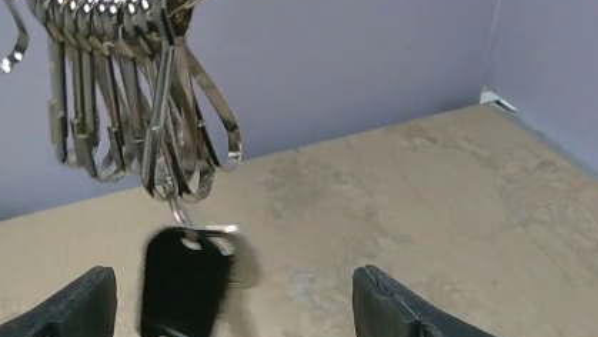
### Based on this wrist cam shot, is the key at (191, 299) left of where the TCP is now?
yes

